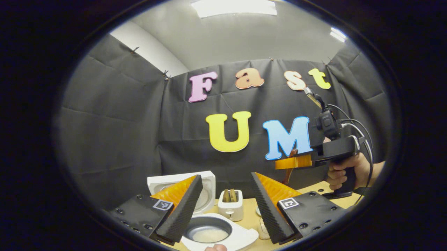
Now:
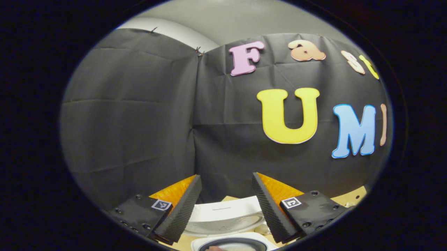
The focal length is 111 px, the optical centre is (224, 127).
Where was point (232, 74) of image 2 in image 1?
[189, 100]
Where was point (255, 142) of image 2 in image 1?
[205, 152]
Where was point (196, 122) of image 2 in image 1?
[161, 139]
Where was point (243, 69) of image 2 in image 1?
[198, 97]
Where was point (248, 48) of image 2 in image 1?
[204, 78]
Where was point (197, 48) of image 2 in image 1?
[165, 72]
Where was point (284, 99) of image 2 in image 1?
[224, 121]
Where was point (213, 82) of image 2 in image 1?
[174, 107]
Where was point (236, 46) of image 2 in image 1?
[196, 75]
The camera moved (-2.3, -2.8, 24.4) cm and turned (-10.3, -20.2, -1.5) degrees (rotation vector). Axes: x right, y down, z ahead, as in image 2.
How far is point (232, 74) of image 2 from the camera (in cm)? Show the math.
Same point in image 1: (189, 100)
Lens distortion: too large to triangulate
Depth ≈ 69.3 cm
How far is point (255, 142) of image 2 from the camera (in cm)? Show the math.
Same point in image 1: (205, 152)
Lens distortion: too large to triangulate
Depth ≈ 59.2 cm
